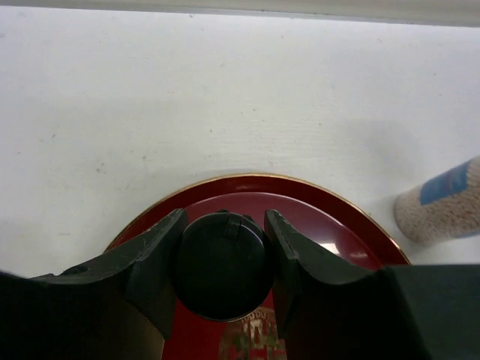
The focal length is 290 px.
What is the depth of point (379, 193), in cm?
30.7
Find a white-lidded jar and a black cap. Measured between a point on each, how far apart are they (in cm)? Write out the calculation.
White-lidded jar: at (439, 211), depth ≈ 24.8 cm
Black cap: at (222, 274), depth ≈ 11.0 cm
Offset across the image ≈ 18.0 cm
Depth offset = 24.8 - 11.0 = 13.8 cm
Total distance = sqrt(offset across the image^2 + depth offset^2) = sqrt(18.0^2 + 13.8^2) = 22.7 cm
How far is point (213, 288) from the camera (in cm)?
10.9
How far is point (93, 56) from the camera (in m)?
0.324
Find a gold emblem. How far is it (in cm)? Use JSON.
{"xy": [249, 337], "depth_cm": 24.3}
